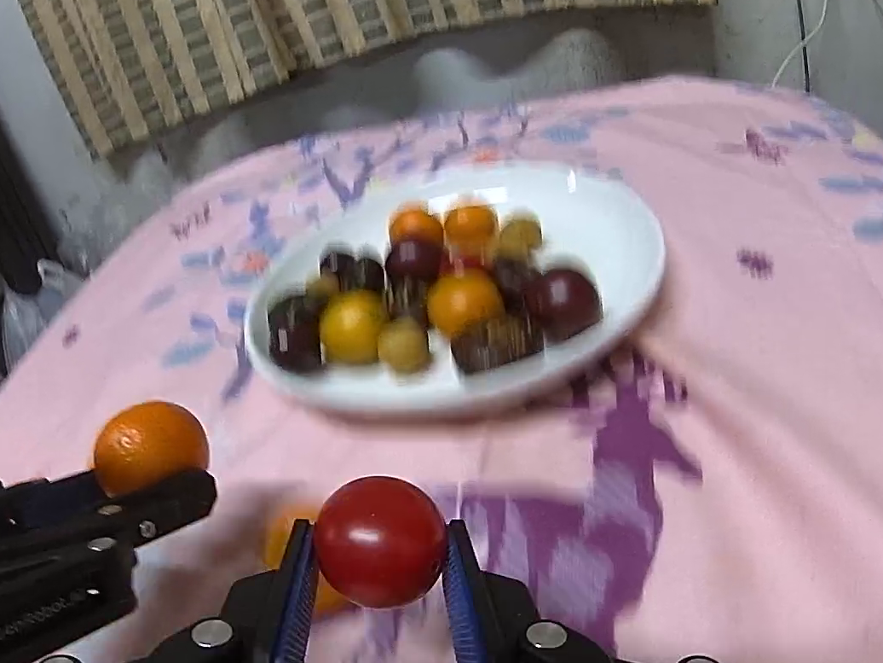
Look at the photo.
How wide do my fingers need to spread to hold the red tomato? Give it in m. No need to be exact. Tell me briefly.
Around 0.03 meters, I'd say.
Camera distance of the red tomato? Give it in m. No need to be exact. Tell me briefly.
The camera is 0.11 meters from the red tomato.
